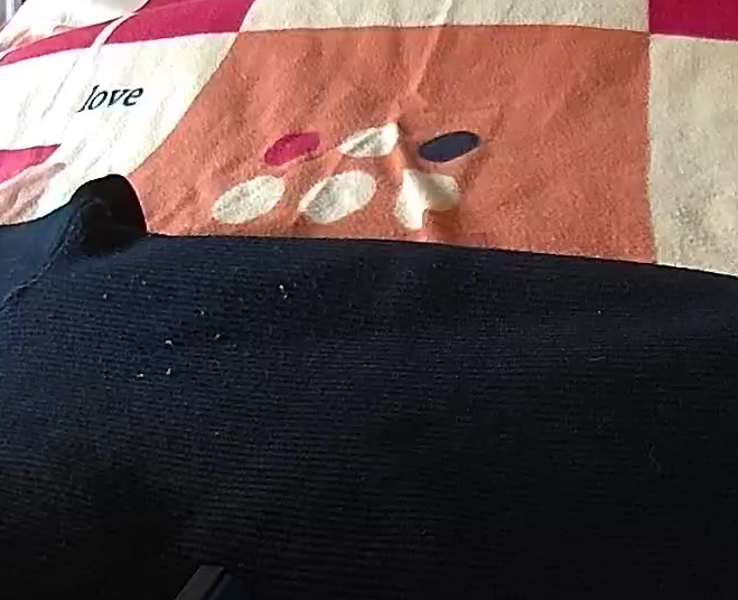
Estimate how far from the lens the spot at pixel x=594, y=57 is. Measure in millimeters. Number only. 335
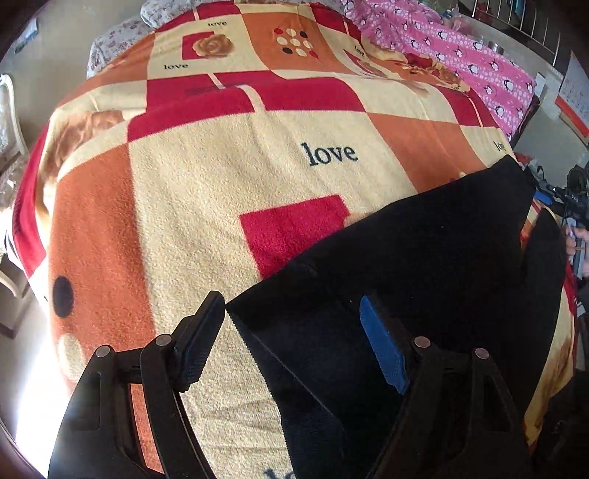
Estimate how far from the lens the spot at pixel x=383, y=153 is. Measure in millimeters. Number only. 217
